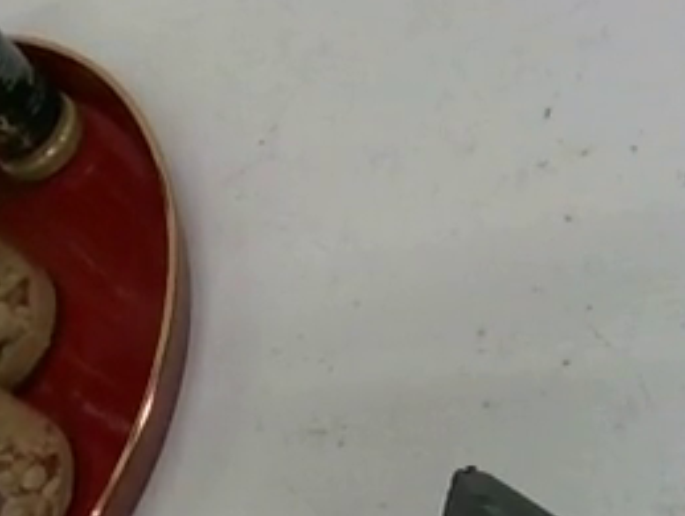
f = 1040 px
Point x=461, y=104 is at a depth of 14in.
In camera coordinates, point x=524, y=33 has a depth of 14in.
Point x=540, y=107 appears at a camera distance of 14in.
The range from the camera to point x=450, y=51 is 15in.
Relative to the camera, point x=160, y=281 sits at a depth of 14in.
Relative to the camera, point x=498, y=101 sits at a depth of 14in.
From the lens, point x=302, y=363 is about 13in away.
